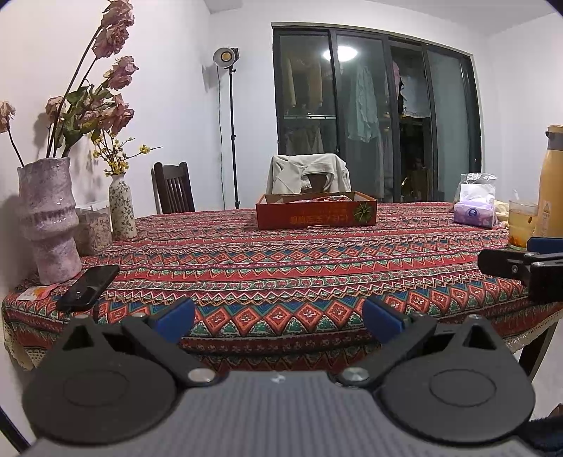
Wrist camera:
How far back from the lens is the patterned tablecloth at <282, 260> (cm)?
46.9

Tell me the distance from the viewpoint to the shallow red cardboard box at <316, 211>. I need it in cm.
67.7

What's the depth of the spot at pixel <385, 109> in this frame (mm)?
2492

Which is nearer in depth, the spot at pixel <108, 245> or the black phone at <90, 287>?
black phone at <90, 287>

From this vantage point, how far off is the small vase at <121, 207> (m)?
0.638

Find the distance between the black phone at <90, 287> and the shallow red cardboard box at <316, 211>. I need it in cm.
54.4

